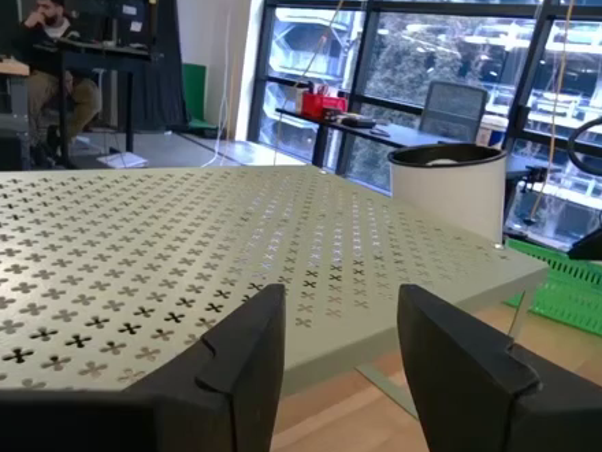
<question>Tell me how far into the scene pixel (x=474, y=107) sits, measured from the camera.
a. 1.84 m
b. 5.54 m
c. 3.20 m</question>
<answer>c. 3.20 m</answer>
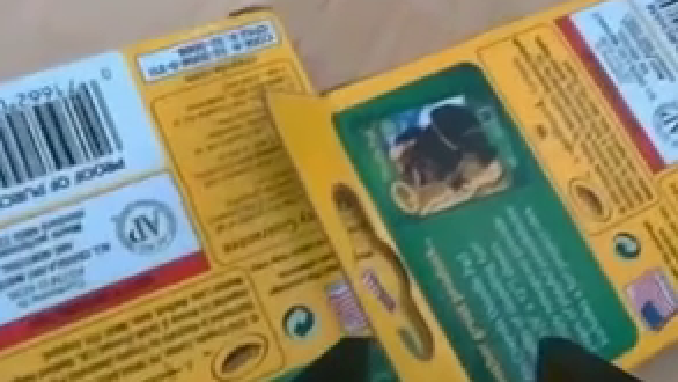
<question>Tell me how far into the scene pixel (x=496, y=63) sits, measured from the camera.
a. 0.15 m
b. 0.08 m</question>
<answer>a. 0.15 m</answer>
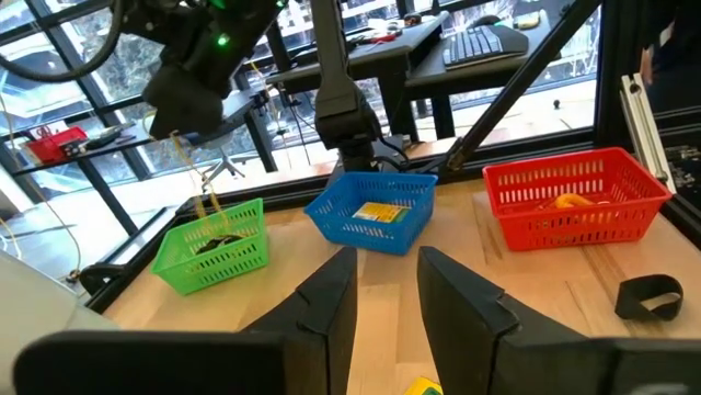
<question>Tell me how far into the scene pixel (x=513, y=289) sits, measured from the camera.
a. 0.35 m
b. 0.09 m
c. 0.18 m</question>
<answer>a. 0.35 m</answer>
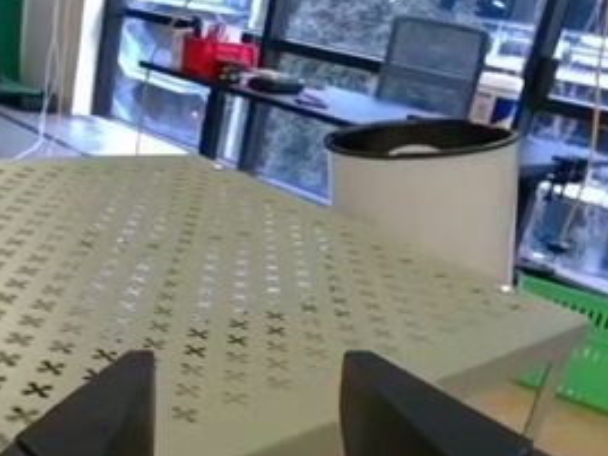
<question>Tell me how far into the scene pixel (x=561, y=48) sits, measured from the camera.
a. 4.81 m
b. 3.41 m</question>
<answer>b. 3.41 m</answer>
